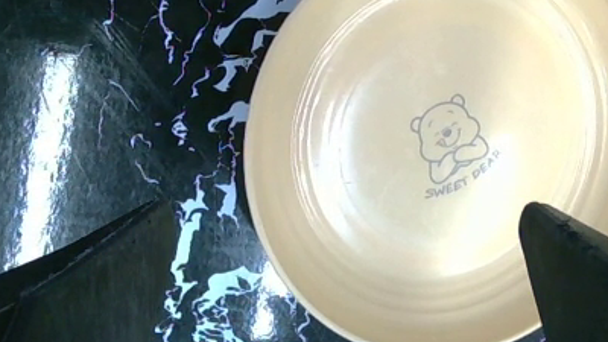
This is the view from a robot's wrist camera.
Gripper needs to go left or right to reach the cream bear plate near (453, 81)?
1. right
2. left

1. right

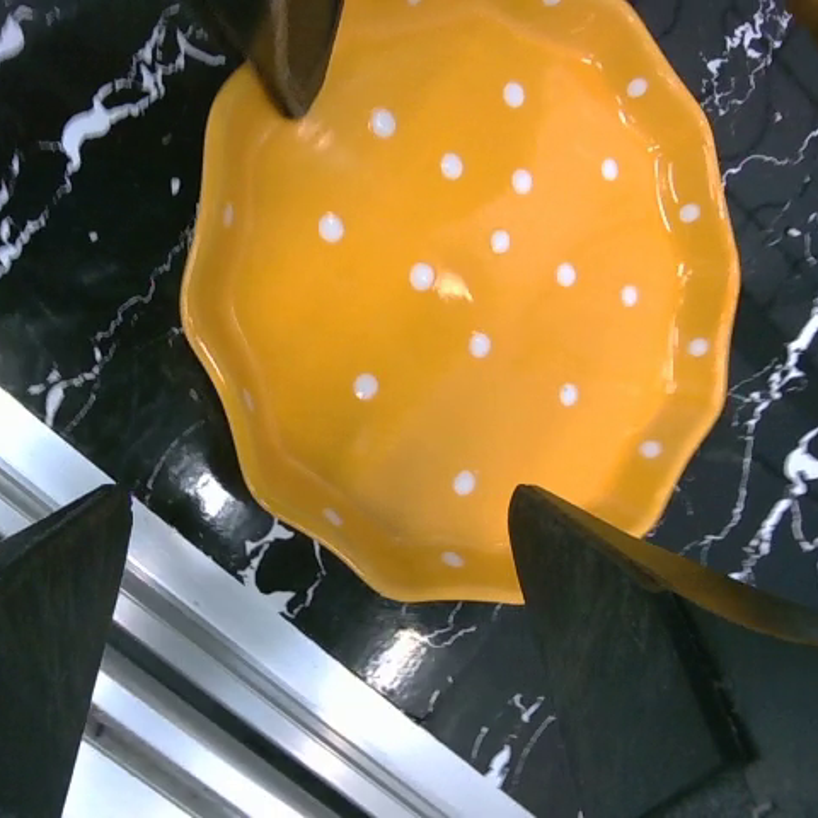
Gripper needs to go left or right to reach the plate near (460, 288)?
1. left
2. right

2. right

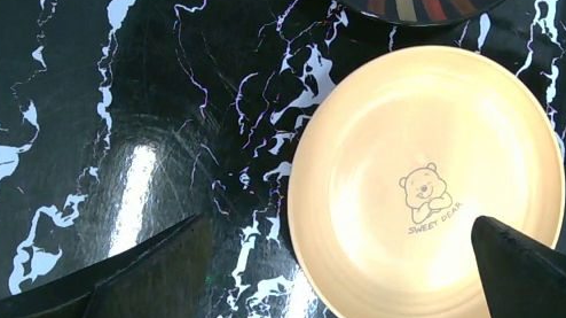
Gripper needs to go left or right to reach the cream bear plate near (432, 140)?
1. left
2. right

2. right

